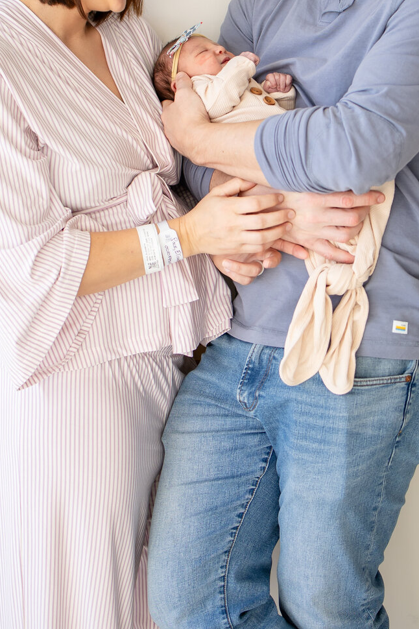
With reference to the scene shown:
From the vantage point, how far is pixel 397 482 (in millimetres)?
1502

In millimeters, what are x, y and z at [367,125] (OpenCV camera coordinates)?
(258, -308, 1164)

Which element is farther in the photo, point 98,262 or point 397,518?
point 397,518

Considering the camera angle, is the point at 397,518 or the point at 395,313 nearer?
the point at 395,313

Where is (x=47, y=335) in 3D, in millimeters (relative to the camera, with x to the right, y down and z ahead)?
(-287, 35, 1311)

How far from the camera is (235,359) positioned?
5.04ft

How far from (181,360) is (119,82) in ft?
2.10

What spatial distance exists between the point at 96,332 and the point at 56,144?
361 mm

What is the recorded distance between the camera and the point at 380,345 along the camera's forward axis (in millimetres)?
1370

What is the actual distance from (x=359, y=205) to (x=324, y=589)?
0.74 meters

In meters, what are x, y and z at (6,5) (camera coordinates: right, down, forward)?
(-0.38, -0.58, 1.31)

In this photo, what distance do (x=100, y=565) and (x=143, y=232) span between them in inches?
24.9

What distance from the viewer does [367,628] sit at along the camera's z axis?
1.54 meters

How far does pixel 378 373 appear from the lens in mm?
1390

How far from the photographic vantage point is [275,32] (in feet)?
4.94

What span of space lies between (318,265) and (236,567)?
65 cm

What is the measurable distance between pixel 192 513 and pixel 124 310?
438 millimetres

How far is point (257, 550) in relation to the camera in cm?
161

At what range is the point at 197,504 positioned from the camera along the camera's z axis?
5.04ft

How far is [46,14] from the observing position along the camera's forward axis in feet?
4.44
